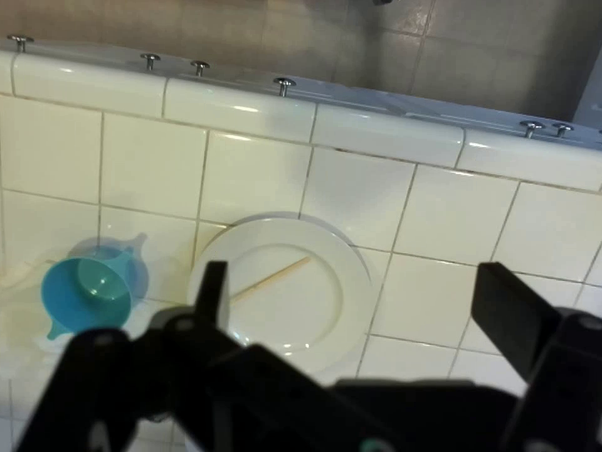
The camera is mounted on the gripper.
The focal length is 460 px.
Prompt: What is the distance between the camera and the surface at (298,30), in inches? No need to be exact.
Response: 52

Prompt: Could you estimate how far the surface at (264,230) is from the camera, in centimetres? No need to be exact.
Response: 50

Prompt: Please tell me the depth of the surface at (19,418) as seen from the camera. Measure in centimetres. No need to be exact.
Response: 62

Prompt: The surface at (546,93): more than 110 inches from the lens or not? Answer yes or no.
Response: no

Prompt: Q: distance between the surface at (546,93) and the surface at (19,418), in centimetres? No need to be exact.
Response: 152

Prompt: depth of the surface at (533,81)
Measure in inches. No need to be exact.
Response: 55

